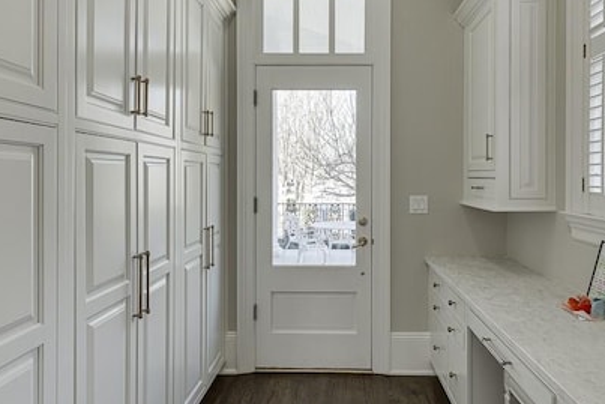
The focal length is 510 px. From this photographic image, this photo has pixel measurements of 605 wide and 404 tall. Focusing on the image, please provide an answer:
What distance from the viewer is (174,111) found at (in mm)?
2439

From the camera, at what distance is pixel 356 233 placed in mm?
3509

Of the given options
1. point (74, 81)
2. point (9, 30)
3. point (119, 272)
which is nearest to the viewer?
point (9, 30)

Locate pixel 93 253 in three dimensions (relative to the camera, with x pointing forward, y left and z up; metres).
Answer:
(1.65, 0.65, -0.16)

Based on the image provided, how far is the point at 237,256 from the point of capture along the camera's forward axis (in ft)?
11.6

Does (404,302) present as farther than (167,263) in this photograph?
Yes

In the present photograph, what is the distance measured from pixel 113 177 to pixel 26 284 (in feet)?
1.83

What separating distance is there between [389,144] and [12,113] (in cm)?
256

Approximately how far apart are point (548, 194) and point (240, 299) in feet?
6.76

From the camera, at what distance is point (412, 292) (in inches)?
138

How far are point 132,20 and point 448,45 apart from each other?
2.24 metres

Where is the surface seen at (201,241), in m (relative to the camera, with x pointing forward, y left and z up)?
(2.99, 0.57, -0.22)

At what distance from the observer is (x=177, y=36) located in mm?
2459

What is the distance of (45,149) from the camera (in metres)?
1.37

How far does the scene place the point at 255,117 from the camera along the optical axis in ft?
11.5

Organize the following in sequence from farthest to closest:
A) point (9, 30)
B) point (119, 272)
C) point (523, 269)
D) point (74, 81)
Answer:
1. point (523, 269)
2. point (119, 272)
3. point (74, 81)
4. point (9, 30)

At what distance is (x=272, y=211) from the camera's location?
11.6 feet

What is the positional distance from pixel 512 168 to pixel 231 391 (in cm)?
216

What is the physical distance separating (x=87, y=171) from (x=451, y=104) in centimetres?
254

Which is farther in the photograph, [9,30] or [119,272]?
[119,272]

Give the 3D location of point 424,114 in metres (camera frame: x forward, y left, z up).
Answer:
(3.45, -0.83, 0.60)

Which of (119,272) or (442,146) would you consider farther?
(442,146)

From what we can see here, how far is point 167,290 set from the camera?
2376mm
